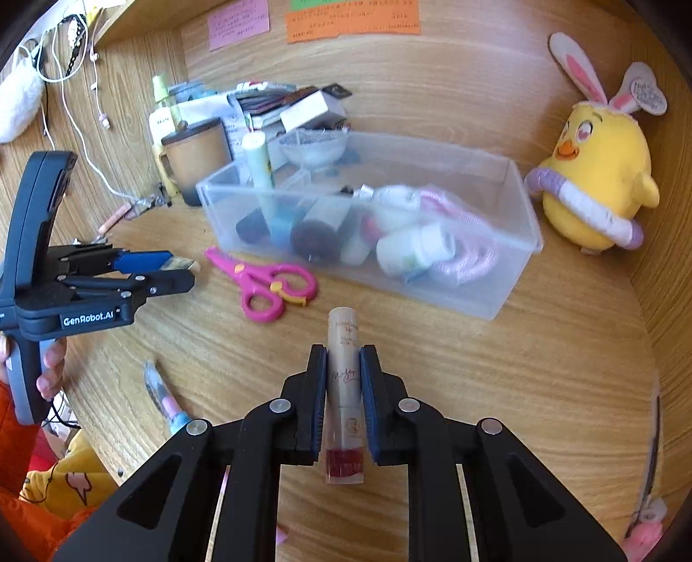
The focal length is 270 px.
Operator: Distance from camera: which is greater, point column 355, row 506 or point column 417, row 367?
Robot: point column 417, row 367
Operator: How far would I have to move to get from point column 272, row 210 to point column 385, row 289 in a straight line?
Robot: 102 mm
Operator: Which one's nearer, point column 272, row 210 or point column 336, row 398?
Robot: point column 336, row 398
Operator: Depth of point column 175, row 357 from the viewer?
Robot: 167 mm
Operator: If you stretched a string from point column 175, row 357 straight to point column 172, row 272, how long would it be?
Robot: 64 mm
